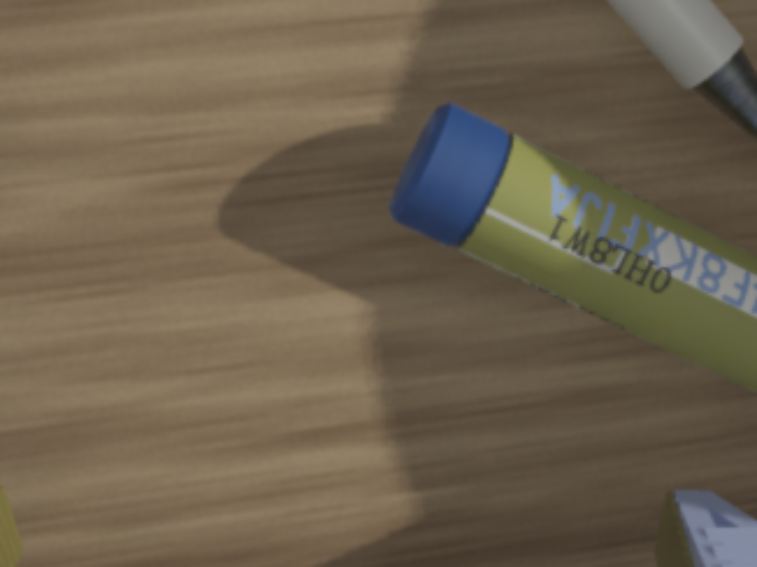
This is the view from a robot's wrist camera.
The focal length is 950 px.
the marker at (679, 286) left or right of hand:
right
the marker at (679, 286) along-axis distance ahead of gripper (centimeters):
1.2
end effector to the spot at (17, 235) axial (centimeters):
1.9
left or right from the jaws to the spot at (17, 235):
left
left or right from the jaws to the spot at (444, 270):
right
